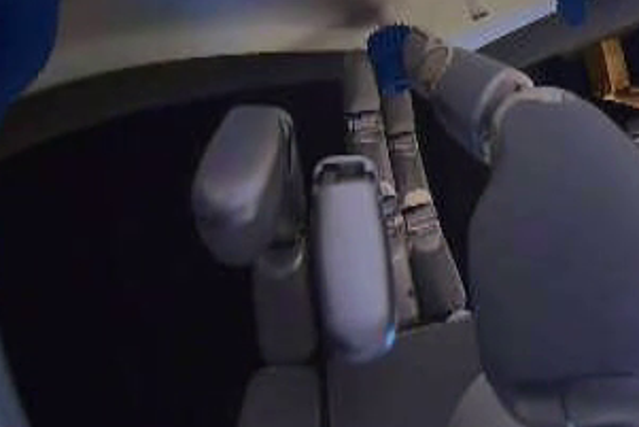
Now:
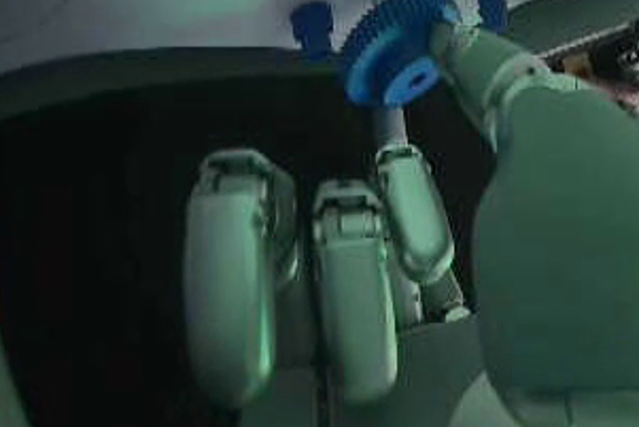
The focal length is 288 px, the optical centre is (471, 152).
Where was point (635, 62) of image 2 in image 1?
out of view
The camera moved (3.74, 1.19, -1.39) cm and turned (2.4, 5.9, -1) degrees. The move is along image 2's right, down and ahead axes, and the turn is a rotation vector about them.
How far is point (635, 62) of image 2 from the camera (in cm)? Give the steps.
Same point in image 1: out of view, so can't triangulate
Estimated depth ≈ 140.6 cm
